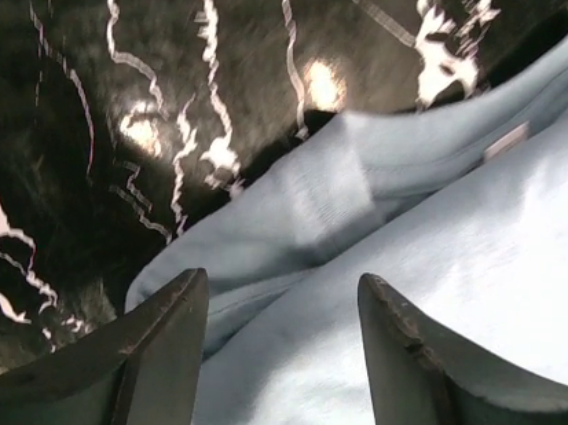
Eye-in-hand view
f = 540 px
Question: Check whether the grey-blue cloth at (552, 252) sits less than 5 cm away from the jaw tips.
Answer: Nope.

